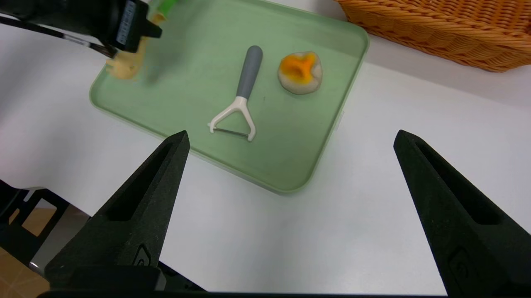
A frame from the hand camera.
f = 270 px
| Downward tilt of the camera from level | 70° |
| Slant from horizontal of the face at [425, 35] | 65° |
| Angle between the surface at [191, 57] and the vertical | 90° |
